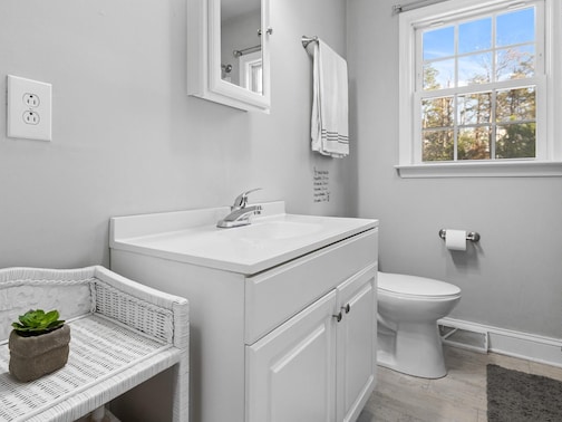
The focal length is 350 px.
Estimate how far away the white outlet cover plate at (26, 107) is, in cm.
82.0
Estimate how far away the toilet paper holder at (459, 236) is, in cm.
214.6
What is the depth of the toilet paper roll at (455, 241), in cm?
215.2
